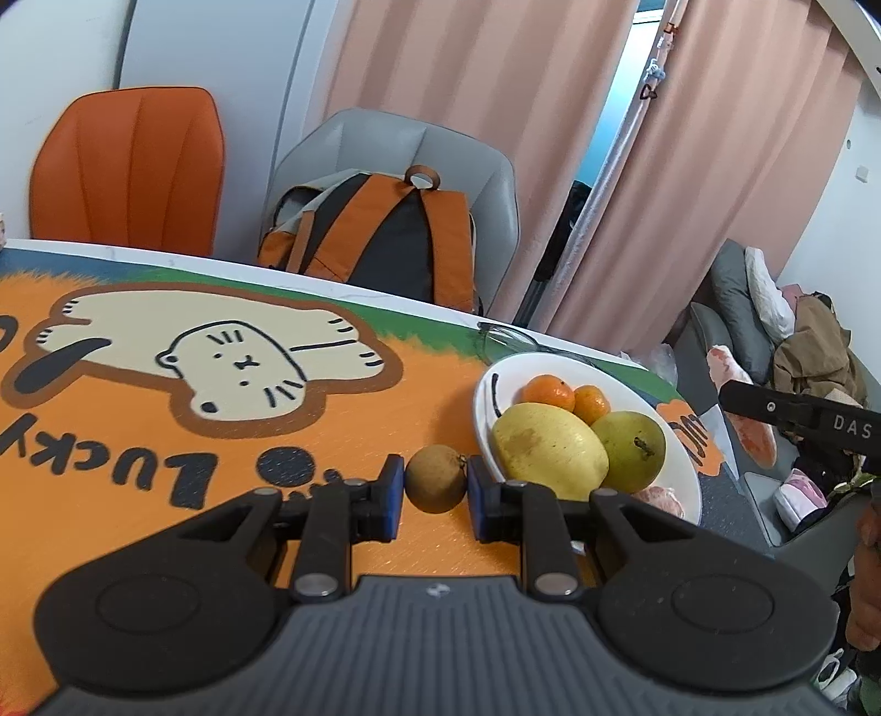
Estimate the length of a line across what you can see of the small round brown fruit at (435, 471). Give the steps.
Actual span ≈ 2.5 cm
Endpoints: (435, 444), (435, 514)
Span in pixels = 514 - 444 = 70 px
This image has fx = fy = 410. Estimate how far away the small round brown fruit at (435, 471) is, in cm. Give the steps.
Depth = focal length * actual span / span in pixels = 410 * 2.5 / 70 = 14.6 cm
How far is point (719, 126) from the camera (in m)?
1.191
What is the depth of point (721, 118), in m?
1.164
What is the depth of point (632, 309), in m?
1.760
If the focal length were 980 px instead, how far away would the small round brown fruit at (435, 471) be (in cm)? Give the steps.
Depth = focal length * actual span / span in pixels = 980 * 2.5 / 70 = 35.0 cm
